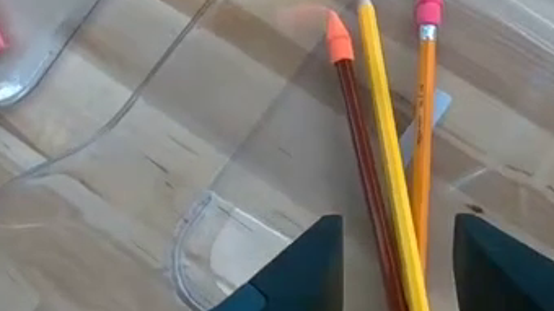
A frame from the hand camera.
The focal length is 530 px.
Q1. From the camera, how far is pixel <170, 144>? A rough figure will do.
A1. I'd estimate 25 centimetres.

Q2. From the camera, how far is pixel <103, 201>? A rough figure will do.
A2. I'd estimate 25 centimetres.

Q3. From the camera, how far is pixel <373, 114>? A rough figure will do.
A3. I'd estimate 24 centimetres.

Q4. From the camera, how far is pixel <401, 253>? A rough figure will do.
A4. I'd estimate 21 centimetres.

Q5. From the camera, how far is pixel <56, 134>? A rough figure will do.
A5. I'd estimate 26 centimetres.

